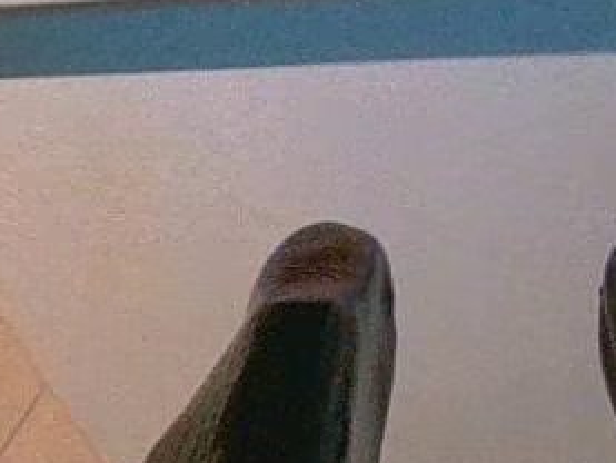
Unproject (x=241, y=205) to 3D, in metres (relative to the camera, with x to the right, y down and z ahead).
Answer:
(-0.030, -0.012, 0.424)

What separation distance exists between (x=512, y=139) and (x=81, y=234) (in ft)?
0.793

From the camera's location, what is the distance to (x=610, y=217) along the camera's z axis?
1.160ft

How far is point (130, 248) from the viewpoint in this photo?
476mm

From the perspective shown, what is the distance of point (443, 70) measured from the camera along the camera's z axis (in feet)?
1.086

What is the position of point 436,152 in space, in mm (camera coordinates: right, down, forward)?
(53, -32, 362)

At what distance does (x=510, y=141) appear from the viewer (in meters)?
0.345

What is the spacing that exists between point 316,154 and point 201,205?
7.5cm

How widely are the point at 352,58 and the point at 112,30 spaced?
0.335 ft

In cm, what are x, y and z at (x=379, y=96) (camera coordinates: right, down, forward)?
(2.9, -5.3, 35.1)

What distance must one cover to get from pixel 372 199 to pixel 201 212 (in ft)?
0.299

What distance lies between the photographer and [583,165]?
34.1cm

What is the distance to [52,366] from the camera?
0.595 meters

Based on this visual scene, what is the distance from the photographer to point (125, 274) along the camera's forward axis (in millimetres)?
494

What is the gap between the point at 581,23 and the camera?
298mm

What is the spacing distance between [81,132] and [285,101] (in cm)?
10.9

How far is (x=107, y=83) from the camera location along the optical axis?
1.305 feet
